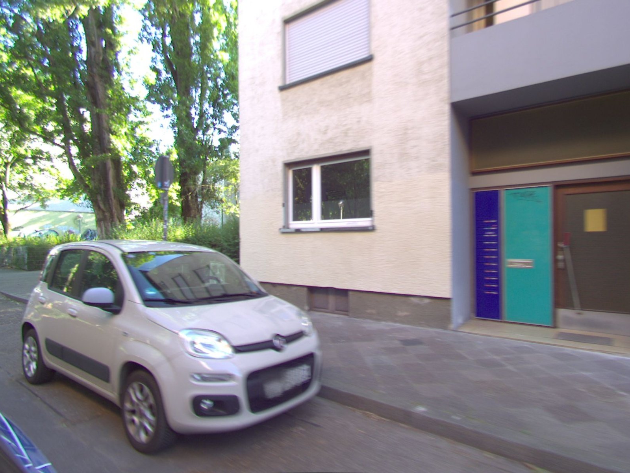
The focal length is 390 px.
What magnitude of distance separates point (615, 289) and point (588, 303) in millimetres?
364

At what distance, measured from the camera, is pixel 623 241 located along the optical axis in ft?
16.7

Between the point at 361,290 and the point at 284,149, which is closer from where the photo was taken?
the point at 361,290

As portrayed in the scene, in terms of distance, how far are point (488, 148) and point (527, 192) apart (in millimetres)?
887

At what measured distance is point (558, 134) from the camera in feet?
18.0

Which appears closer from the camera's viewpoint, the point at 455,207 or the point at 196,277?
the point at 196,277

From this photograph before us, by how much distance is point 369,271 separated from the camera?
21.2ft

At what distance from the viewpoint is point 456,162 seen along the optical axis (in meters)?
5.77

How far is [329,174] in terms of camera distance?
10.4 metres

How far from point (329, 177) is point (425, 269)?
5194 mm

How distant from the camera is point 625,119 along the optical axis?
16.4 ft

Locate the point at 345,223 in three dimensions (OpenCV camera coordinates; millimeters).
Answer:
(536, -229, 6947)

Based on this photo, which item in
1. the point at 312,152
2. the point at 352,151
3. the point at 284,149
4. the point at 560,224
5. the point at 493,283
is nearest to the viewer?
the point at 560,224

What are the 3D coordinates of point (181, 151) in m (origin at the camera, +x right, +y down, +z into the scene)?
(-5.31, -3.31, 15.76)

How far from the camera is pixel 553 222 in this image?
18.3 feet

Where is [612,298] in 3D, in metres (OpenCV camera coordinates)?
(3.99, 0.80, 5.19)

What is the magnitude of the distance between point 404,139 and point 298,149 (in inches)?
86.5

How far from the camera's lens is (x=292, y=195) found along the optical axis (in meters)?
7.77

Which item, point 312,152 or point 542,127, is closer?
point 542,127

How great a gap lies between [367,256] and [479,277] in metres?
1.80

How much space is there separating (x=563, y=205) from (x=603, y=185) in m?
0.52

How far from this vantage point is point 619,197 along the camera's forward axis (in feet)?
16.8

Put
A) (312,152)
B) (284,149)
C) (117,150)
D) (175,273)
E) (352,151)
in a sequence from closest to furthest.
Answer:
1. (175,273)
2. (352,151)
3. (312,152)
4. (284,149)
5. (117,150)
